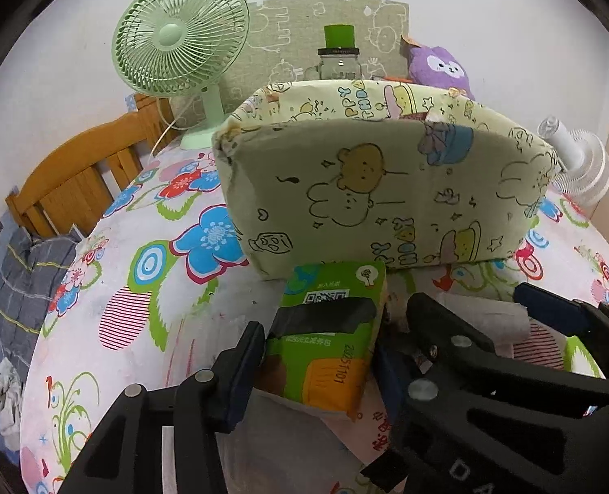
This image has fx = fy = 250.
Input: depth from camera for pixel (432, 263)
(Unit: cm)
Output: 15 centimeters or so.
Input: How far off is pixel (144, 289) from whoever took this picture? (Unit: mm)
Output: That's 167 millimeters.
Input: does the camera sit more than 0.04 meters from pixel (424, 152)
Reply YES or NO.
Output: YES.
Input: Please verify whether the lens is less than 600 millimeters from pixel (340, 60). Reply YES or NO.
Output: YES.
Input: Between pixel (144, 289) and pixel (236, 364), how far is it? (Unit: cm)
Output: Looks like 14 centimeters.
